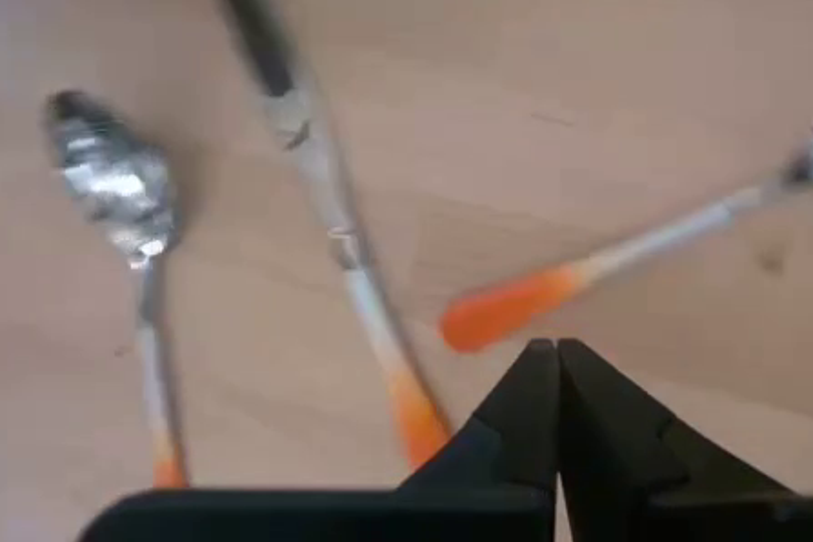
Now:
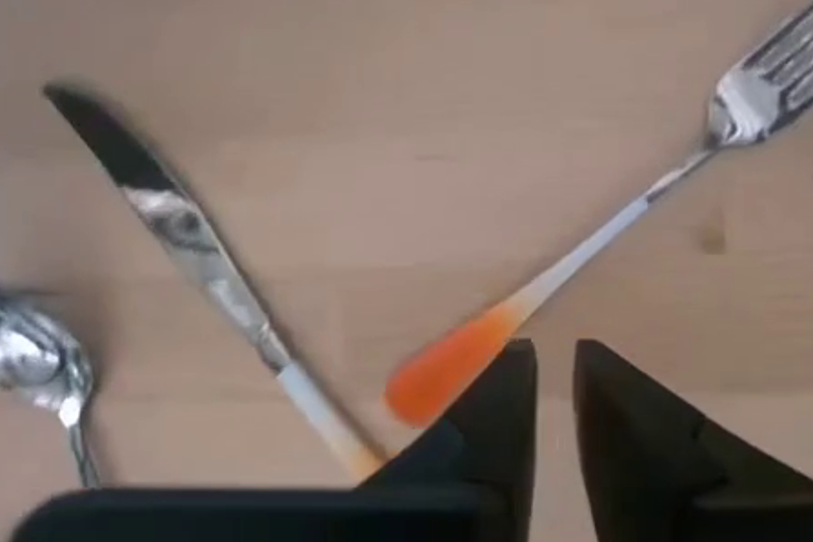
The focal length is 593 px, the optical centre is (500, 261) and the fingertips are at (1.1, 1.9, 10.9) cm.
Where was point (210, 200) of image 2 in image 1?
[330, 99]
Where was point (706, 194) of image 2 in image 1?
[781, 219]
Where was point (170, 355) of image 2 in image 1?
[250, 228]
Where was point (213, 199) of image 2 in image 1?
[333, 98]
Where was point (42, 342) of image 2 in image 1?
[148, 188]
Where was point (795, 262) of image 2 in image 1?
out of view
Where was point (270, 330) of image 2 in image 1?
[349, 232]
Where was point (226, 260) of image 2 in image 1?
[332, 160]
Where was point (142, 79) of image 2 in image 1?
out of view
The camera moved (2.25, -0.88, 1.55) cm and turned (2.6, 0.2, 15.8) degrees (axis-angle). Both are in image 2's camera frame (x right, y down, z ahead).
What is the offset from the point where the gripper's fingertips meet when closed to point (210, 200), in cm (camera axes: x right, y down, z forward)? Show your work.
Same point in image 1: (330, 99)
Lens distortion: small
Corrected for the turn = (330, 99) rotated by (-2.6, -0.2, -15.8) degrees = (296, 179)
Shift in x = 296 − 210 = 86 px
Pixels from centre = 296 − 500 = -204 px
Depth = (focal length × move right − pixels from centre × move ahead) / shift = (593 × 2.25 − (-204) × 1.55) / 86 = (1334.25 − (-316.2)) / 86 = 1650.45 / 86 = 19.2 cm
Right of the camera = (x − centre x) × depth / focal length = (210 − 500) × 19.2 / 593 = -9.4 cm
Down from the camera = (y − centre y) × depth / focal length = (200 − 261) × 19.2 / 593 = -2.0 cm
Offset = (right, down, depth) − fingertips = (-9.4, -2.0, 19.2) − (1.1, 1.9, 10.9) = (-10.5, -3.9, 8.3) cm
Between the fingers? no
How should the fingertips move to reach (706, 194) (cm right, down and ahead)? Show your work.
Same point in image 1: (781, 219)
Lens distortion: small
Corrected for the turn = (781, 219) rotated by (-2.6, -0.2, -15.8) degrees = (759, 172)
Shift in x = 759 − 706 = 53 px
Pixels from centre = 759 − 500 = 259 px
Depth = (focal length × move right − pixels from centre × move ahead) / shift = (593 × 2.25 − 259 × 1.55) / 53 = (1334.25 − 401.45) / 53 = 932.8 / 53 = 17.6 cm
Right of the camera = (x − centre x) × depth / focal length = (706 − 500) × 17.6 / 593 = 6.1 cm
Down from the camera = (y − centre y) × depth / focal length = (194 − 261) × 17.6 / 593 = -2.0 cm
Offset = (right, down, depth) − fingertips = (6.1, -2.0, 17.6) − (1.1, 1.9, 10.9) = (5.0, -3.9, 6.7) cm
Between the fingers? no
